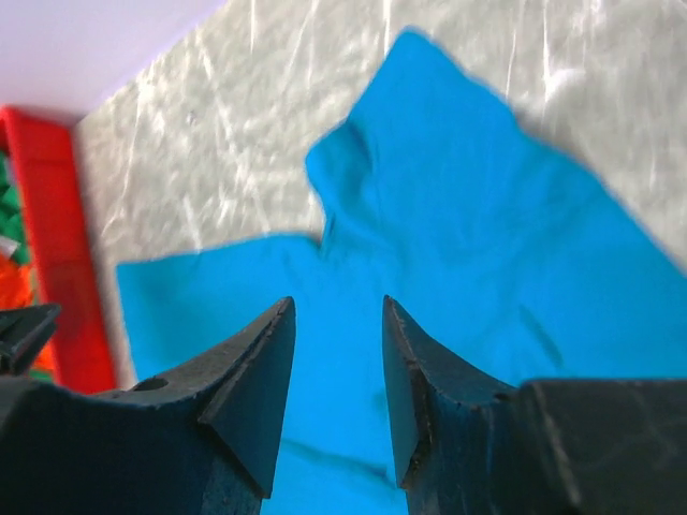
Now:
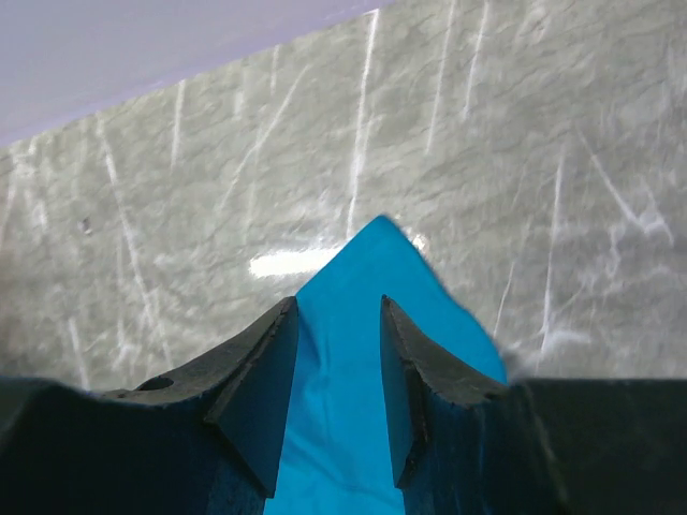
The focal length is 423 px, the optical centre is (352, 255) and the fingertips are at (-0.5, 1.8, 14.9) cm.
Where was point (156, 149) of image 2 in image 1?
[239, 39]
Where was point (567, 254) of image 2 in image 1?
[558, 5]
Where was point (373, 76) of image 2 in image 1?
out of view
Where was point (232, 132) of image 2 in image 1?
[294, 4]
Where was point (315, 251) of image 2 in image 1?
[362, 73]
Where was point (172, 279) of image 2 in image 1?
[257, 136]
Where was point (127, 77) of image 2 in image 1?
out of view
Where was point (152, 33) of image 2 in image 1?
out of view
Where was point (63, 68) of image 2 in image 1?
out of view
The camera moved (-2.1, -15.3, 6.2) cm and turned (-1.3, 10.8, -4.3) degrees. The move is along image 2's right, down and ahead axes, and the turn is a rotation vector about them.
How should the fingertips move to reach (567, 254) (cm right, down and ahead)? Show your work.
Same point in image 1: (558, 5)
Lens distortion: small
Without the rotation = (558, 5) rotated by (1.3, -10.8, 4.3) degrees = (486, 23)
Shift in y = 23 - 254 = -231 px
Pixels from centre = 23 - 255 = -232 px
Depth = (focal length × move down - pixels from centre × move ahead) / shift = (423 × (-15.3) - (-232) × 6.2) / (-231) = (-6471.9 - (-1438.4)) / (-231) = -5033.5 / (-231) = 21.8 cm
Right of the camera = (x - centre x) × depth / focal length = (567 - 352) × 21.8 / 423 = 11.1 cm
Down from the camera = (y - centre y) × depth / focal length = (254 - 255) × 21.8 / 423 = -0.1 cm
Offset = (right, down, depth) - fingertips = (11.1, -0.1, 21.8) - (-0.5, 1.8, 14.9) = (11.6, -1.9, 6.9) cm
Would closing now pinch that exact spot? no
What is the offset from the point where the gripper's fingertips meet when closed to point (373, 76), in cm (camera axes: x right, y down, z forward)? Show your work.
Same point in image 1: out of view, so can't triangulate
Depth ≈ 24.6 cm
Right of the camera = (x - centre x) × depth / focal length = (373 - 352) × 24.6 / 423 = 1.2 cm
Down from the camera = (y - centre y) × depth / focal length = (76 - 255) × 24.6 / 423 = -10.4 cm
Offset = (right, down, depth) - fingertips = (1.2, -10.4, 24.6) - (-0.5, 1.8, 14.9) = (1.7, -12.2, 9.7) cm
Would closing now pinch that exact spot? no
